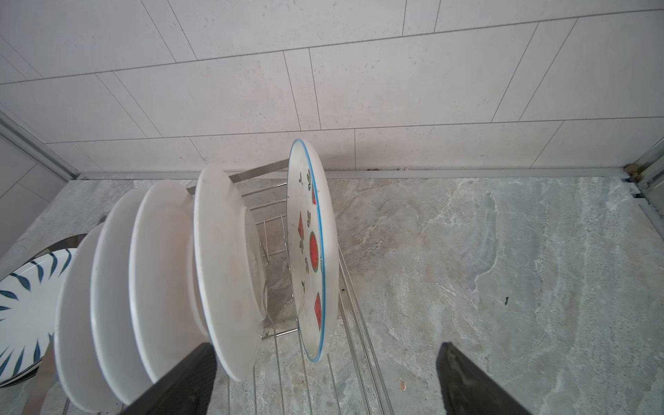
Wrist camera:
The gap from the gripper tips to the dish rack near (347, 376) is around 22.4 centimetres.
